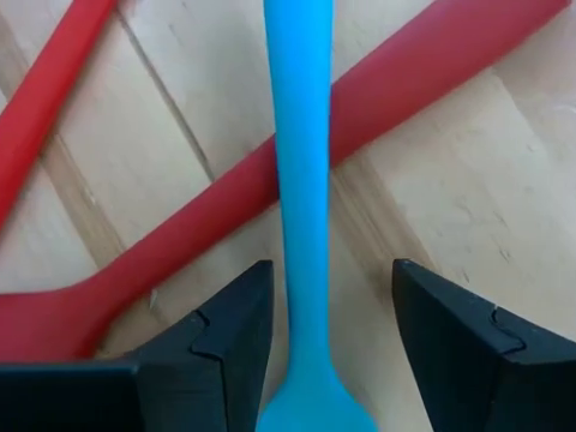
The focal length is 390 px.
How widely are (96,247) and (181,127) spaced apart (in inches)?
1.77

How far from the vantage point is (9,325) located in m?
0.117

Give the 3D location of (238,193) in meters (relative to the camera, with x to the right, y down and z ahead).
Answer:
(-0.014, -0.006, 0.109)

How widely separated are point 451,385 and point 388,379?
39 mm

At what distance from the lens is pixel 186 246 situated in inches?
4.42

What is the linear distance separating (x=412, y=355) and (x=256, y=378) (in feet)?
0.125

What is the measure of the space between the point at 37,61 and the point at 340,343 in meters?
0.124

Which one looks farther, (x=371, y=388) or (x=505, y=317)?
(x=371, y=388)

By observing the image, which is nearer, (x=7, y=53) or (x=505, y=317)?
(x=505, y=317)

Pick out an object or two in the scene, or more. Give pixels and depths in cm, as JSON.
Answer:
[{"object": "blue silicone utensil", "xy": [297, 180], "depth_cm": 9.6}]

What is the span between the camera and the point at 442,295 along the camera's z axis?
0.265 ft

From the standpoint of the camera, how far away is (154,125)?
12.0 cm

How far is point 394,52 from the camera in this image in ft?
0.339

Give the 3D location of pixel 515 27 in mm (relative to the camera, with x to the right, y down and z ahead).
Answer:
(59, -49, 98)

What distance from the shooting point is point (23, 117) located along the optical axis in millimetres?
119

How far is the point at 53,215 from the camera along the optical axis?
0.123 metres

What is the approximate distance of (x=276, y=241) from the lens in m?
0.115
